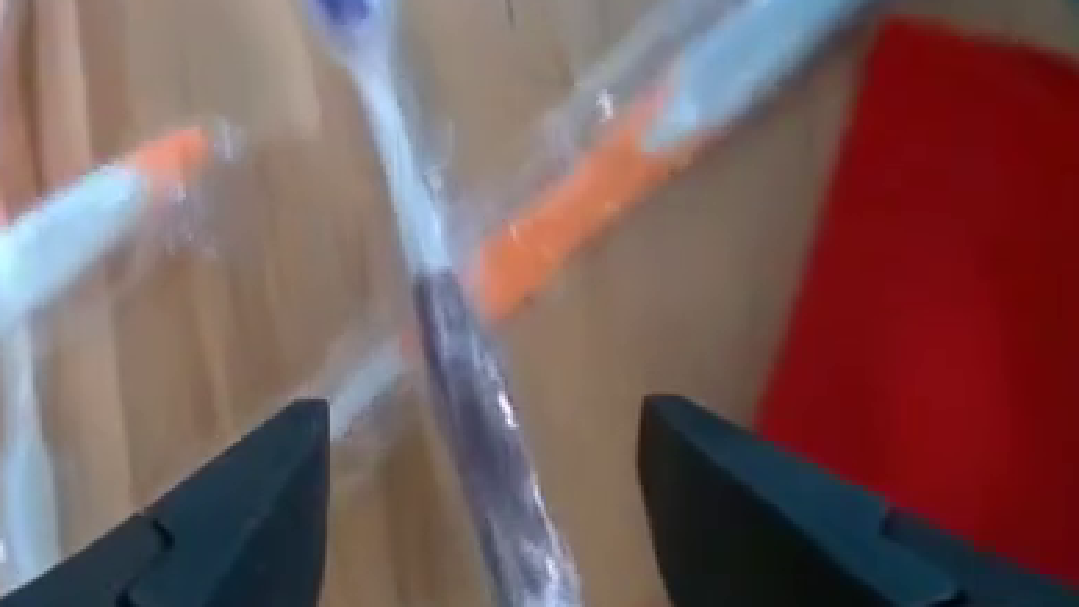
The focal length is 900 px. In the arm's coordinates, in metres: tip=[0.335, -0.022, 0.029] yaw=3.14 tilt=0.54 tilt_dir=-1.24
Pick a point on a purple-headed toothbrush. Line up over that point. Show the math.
Purple-headed toothbrush: at (461, 364)
Spot straight below the gripper: (524, 422)
Error right in the picture ≈ -0.010 m
Error up in the picture ≈ 0.009 m
Picture right, in the arm's axes = (cos(yaw), sin(yaw)) = (cos(3.14), sin(3.14)) = (-1.000, 0.002)
Picture up, in the arm's axes = (-sin(yaw), cos(yaw)) = (-0.002, -1.000)
Move = error right × picture right + error up × picture up = -0.010 × (-1.000, 0.002) + 0.009 × (-0.002, -1.000) = (0.010, -0.009) m
New position = tip + move = (0.335, -0.022) + (0.010, -0.009) = (0.345, -0.031) m
Distance to move = √(0.010² + (-0.009)²) = 0.013 m
Lined up to begin with (within 0.02 m)? 0.013 < 0.02, so yes
